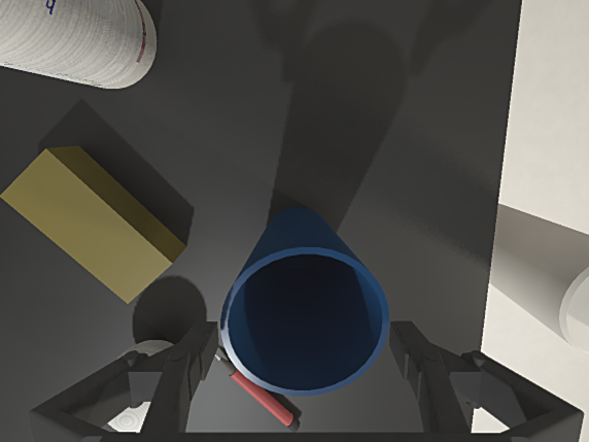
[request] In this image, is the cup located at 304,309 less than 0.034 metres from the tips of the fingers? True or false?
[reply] false
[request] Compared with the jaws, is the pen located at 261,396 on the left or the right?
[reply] left
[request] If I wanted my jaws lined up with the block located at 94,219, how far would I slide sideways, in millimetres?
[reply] left by 131
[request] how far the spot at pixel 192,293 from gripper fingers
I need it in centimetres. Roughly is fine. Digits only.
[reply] 14
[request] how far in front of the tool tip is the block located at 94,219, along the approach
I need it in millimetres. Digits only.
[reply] 70
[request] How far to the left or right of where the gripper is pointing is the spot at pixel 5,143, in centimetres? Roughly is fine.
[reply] left by 20
